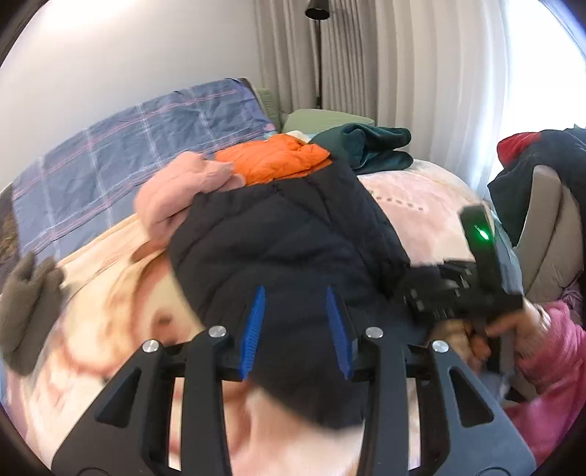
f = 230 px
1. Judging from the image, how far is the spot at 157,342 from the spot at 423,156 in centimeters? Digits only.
125.6
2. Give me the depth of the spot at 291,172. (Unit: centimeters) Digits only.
47.4
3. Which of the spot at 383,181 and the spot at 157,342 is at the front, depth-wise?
spot at 157,342
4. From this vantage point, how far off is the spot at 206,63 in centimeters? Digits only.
103.2
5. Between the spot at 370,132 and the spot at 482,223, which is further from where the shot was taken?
spot at 370,132
